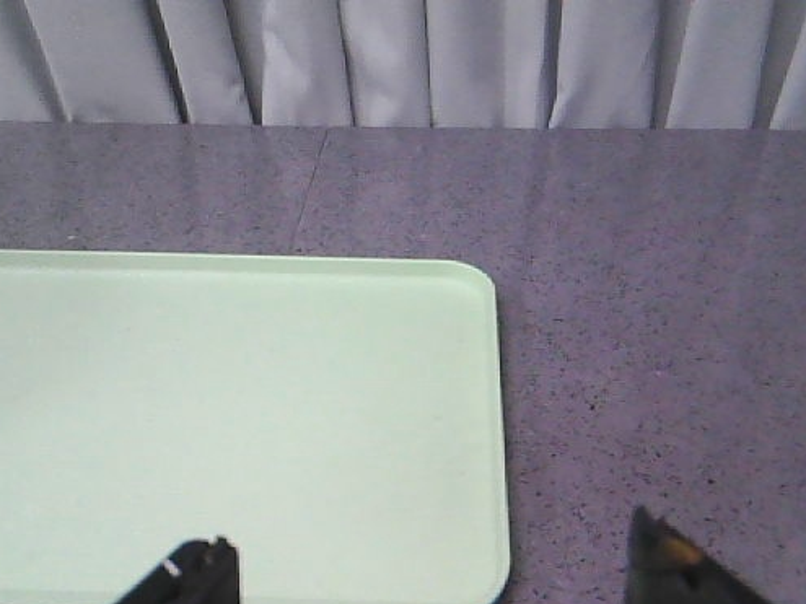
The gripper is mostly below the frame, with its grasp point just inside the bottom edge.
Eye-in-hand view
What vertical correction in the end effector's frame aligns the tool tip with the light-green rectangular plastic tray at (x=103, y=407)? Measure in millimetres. Down by 93mm.
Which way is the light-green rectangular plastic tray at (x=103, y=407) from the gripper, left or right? Left.
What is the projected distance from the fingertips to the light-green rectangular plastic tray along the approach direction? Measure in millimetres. About 286mm.
